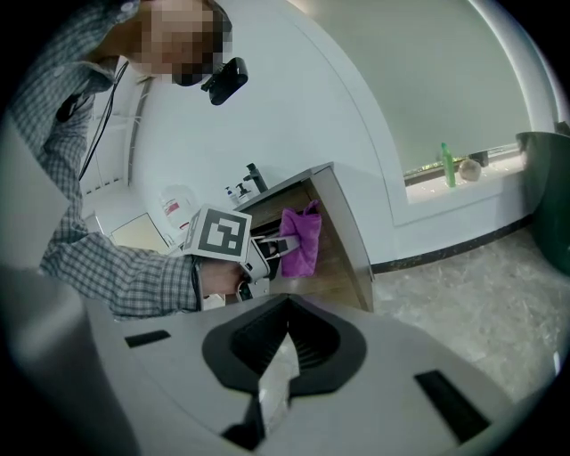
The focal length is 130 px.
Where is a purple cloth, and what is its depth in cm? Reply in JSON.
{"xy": [299, 264], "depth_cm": 25.7}
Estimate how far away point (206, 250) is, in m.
0.137
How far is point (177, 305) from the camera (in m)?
0.120
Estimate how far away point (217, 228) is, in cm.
15.1
